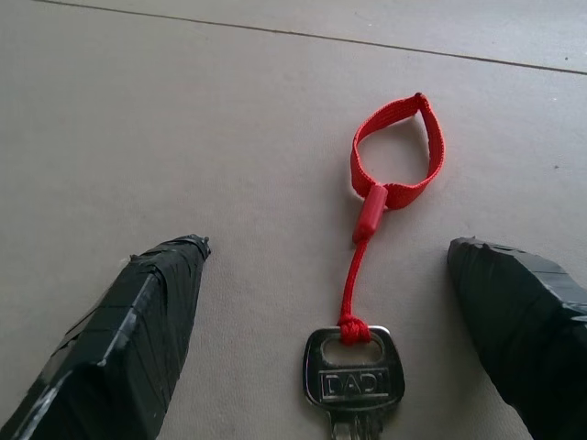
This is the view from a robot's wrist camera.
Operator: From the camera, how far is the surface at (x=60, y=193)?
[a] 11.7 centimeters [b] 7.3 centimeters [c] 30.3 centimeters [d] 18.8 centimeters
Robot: a
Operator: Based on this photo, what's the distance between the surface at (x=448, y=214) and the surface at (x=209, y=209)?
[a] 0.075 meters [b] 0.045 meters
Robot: a
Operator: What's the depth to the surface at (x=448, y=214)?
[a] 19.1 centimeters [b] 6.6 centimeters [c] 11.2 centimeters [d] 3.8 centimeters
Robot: c
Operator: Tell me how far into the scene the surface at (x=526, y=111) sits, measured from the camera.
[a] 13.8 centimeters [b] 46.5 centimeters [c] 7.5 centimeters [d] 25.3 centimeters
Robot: a
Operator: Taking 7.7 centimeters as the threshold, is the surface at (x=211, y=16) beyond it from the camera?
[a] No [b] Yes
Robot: b
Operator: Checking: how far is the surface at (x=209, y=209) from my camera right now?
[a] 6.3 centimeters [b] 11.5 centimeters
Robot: b
